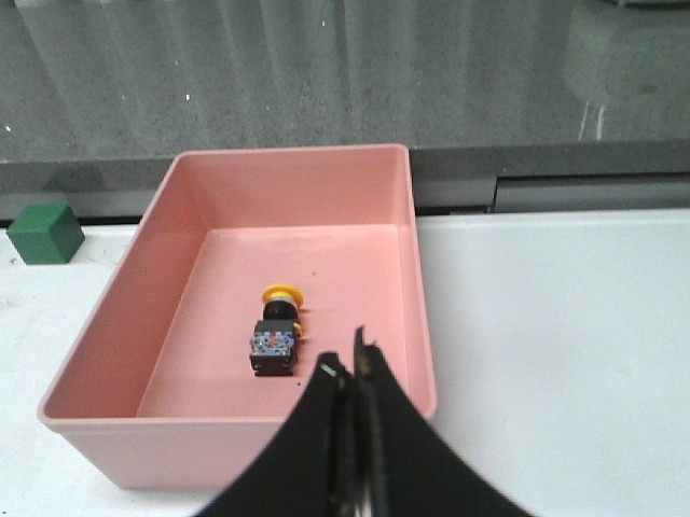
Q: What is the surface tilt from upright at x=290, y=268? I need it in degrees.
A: 90
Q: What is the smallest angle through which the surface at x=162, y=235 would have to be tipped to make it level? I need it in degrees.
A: 87
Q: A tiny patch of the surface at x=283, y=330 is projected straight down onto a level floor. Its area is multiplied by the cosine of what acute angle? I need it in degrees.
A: 2
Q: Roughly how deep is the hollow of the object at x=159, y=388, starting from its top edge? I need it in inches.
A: 4.0
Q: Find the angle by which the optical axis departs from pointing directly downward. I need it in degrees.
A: 48
